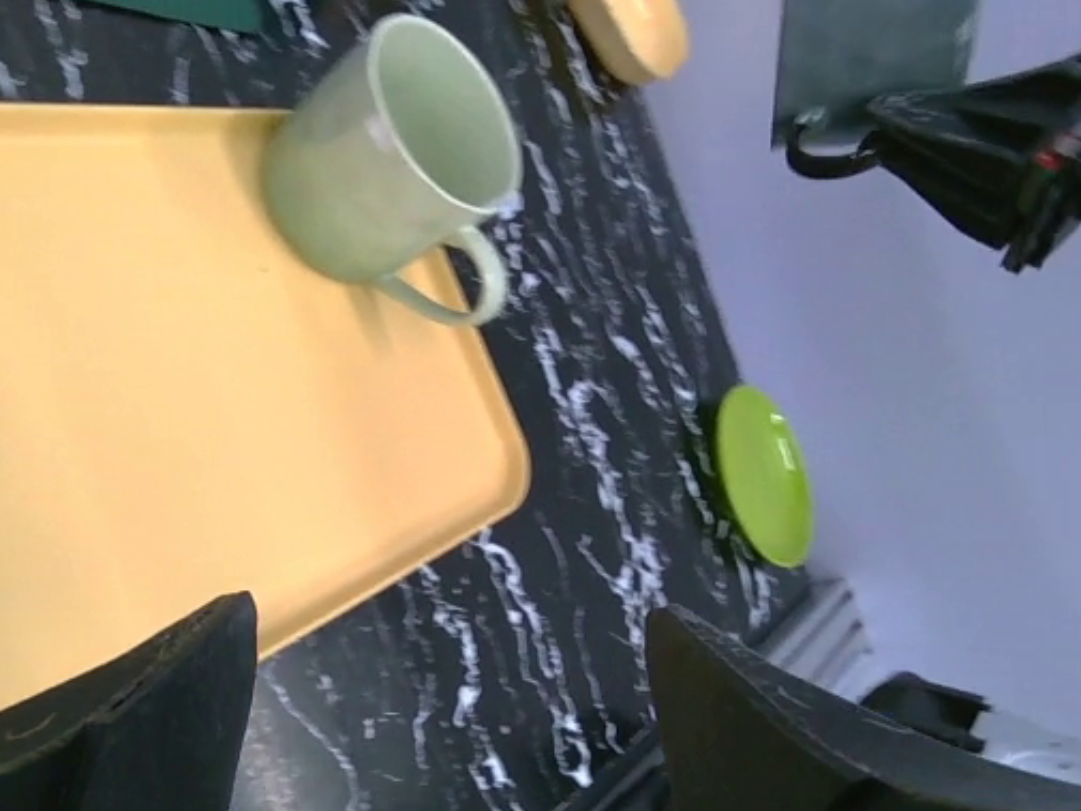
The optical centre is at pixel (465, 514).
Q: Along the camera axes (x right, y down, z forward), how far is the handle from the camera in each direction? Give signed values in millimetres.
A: (2, -120, 365)
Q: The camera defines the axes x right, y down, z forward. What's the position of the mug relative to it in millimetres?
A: (-26, -141, 324)
